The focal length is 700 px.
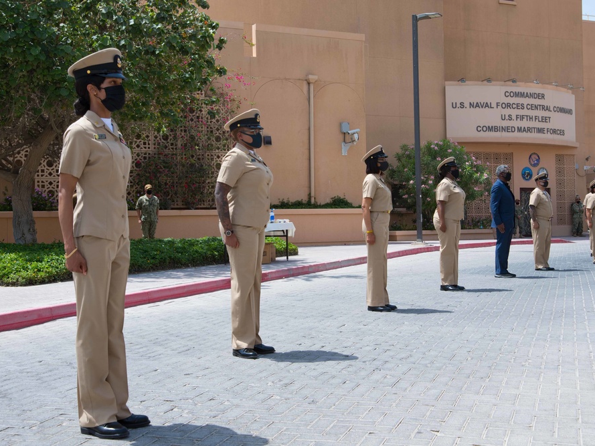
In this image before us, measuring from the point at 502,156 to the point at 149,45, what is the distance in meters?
24.2

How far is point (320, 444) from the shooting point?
13.1ft

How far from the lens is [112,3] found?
625 inches

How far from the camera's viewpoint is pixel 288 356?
6.45 m

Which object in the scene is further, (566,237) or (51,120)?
(566,237)

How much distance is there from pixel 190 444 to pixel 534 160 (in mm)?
34653

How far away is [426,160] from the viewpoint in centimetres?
3010

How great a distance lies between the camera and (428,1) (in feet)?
108

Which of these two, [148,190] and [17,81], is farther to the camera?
[148,190]

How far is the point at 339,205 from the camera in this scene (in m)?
26.8

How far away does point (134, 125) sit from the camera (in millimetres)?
19053

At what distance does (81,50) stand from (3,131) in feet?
12.3

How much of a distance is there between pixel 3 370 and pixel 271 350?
93.9 inches

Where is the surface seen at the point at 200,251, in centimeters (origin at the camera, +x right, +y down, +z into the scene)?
(-231, 67, 1653)

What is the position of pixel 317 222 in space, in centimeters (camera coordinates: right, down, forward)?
(75, -2, 2597)

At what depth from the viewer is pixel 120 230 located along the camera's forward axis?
172 inches

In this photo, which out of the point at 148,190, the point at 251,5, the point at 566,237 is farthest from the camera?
the point at 566,237

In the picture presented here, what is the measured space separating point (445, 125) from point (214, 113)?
17.7 metres

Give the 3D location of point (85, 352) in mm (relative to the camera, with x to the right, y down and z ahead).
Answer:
(-1283, 785, 4209)

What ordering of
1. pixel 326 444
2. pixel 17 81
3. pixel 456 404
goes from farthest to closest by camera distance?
1. pixel 17 81
2. pixel 456 404
3. pixel 326 444

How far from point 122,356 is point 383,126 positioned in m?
29.3

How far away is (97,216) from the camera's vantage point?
4.28 m

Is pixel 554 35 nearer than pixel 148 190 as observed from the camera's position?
No
